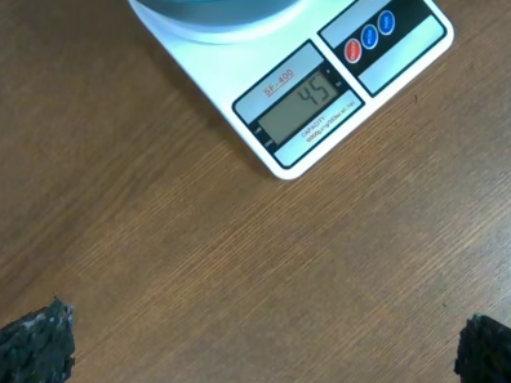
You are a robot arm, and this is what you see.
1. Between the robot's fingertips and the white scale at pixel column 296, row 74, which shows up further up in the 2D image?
the white scale at pixel column 296, row 74
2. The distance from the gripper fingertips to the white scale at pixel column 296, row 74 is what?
8.1 in
